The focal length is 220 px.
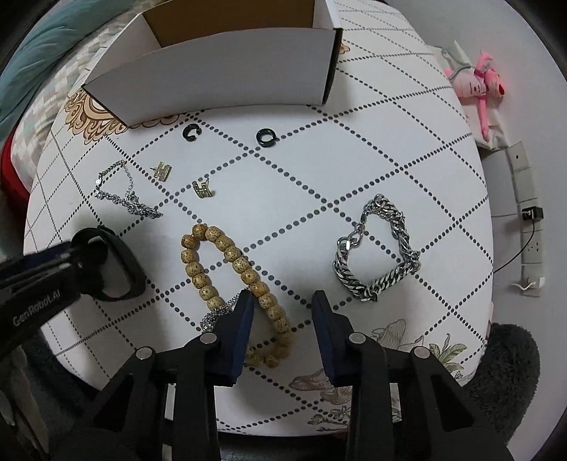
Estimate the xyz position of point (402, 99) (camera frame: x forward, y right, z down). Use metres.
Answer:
(0.141, 0.106, -0.125)

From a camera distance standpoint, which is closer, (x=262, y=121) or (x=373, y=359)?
(x=373, y=359)

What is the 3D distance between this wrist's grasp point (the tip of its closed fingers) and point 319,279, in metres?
0.03

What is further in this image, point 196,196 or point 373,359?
point 196,196

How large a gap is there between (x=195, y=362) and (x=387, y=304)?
0.12m

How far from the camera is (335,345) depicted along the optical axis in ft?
0.25

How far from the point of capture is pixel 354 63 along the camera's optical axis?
5.73 inches

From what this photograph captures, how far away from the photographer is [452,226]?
13.0cm

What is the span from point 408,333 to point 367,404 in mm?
103

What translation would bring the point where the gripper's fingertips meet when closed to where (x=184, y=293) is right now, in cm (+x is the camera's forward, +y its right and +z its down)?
(0.1, -6.5, -0.2)

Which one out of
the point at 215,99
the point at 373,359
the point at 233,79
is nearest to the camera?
the point at 373,359

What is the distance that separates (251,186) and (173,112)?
102mm

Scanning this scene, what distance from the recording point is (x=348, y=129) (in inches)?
5.47

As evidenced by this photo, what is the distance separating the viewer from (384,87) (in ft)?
0.47

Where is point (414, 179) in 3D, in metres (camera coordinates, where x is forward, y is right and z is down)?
(0.134, 0.096, -0.045)

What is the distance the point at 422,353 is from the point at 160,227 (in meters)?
0.17

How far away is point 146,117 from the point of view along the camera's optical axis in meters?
0.14

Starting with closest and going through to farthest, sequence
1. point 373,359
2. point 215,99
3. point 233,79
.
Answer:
point 373,359 < point 233,79 < point 215,99

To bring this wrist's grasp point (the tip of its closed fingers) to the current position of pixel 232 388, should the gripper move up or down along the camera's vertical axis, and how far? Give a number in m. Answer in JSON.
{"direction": "down", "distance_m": 0.066}

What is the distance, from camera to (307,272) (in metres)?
0.13

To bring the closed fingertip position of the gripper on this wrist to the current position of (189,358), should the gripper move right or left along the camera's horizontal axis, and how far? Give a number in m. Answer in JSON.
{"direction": "left", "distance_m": 0.035}

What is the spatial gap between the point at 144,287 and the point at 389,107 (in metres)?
0.23

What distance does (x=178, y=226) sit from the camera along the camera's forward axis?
135 millimetres

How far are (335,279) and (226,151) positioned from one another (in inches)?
4.39

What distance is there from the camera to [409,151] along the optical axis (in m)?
0.14

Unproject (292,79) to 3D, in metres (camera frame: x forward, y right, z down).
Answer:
(0.118, 0.007, -0.108)
